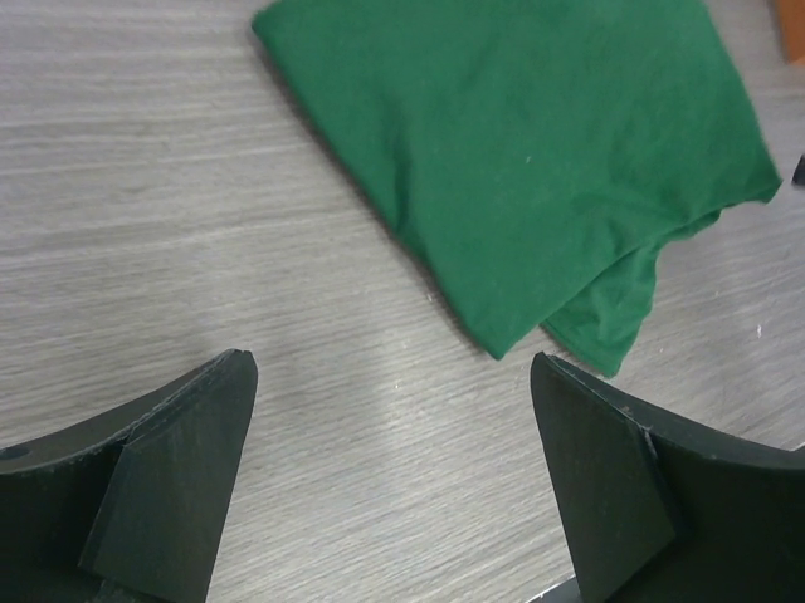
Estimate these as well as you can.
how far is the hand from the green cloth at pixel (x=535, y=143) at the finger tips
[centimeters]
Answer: 17.3
